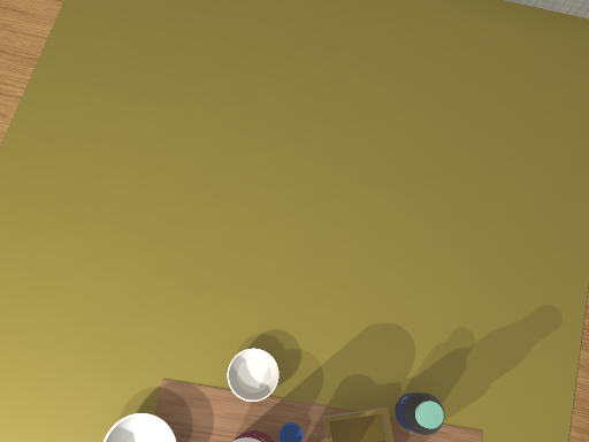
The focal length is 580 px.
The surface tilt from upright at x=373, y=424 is 90°.
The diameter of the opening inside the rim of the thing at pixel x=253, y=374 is 6.3 cm.
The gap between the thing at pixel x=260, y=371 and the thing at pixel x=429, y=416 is 15.7 cm.
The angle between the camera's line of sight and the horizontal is 74°.
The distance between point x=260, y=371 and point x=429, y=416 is 23.0 cm.
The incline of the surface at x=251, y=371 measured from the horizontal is 0°.
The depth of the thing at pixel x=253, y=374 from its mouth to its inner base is 1.9 cm.
